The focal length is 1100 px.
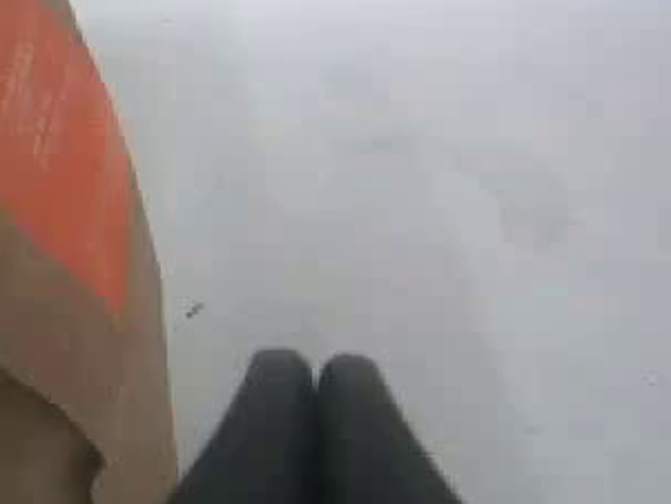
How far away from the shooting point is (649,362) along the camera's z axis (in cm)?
33.5

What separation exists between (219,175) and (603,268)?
13.9 centimetres

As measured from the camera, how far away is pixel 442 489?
9.3 cm

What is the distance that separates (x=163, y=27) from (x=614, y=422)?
0.879ft

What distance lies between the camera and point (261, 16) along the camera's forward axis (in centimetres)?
48.9

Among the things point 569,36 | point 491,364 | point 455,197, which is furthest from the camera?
point 569,36

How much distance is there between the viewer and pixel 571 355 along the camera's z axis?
13.27 inches

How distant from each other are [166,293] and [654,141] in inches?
7.64

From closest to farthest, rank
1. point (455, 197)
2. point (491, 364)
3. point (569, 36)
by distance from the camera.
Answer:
point (491, 364) < point (455, 197) < point (569, 36)

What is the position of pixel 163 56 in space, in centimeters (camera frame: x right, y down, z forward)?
(-7.3, -8.3, 46.3)

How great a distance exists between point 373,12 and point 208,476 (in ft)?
1.377

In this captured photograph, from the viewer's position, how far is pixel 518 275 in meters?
0.362

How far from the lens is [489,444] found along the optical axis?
0.312 m

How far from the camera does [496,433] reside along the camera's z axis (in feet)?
1.033

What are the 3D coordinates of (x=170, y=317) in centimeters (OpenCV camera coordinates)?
(-5.2, 2.0, 34.7)

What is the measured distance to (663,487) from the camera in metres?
0.302

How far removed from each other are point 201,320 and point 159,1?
20.8cm

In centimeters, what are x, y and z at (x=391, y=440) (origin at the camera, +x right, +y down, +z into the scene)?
(0.5, 1.6, 9.9)

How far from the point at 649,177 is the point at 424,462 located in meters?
0.329

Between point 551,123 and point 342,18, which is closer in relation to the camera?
point 551,123

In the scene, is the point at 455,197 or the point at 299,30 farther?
the point at 299,30

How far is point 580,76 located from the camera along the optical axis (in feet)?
1.481
